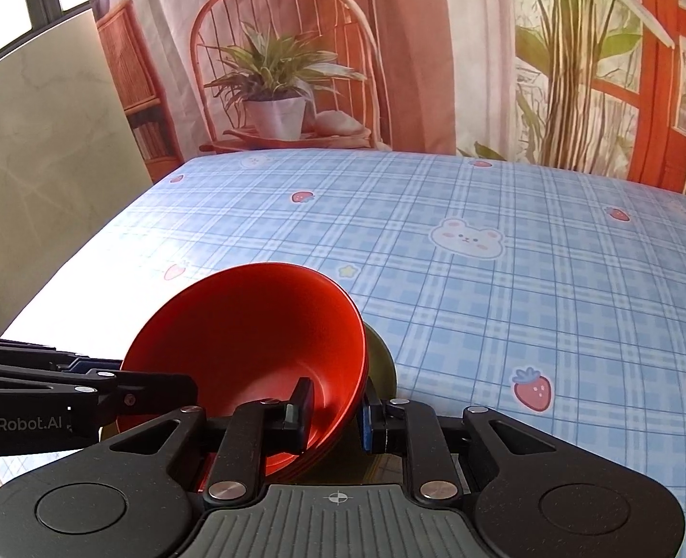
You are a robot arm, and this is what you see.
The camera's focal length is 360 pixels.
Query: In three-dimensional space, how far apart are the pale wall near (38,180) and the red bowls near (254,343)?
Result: around 1164 mm
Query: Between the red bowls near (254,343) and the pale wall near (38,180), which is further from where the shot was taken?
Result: the pale wall
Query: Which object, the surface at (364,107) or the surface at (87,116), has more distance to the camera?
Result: the surface at (87,116)
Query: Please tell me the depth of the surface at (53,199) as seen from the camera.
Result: around 863 mm
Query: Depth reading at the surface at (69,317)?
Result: around 321 mm
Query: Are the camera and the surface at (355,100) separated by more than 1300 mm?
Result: nope
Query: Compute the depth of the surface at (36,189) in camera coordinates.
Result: around 806 mm
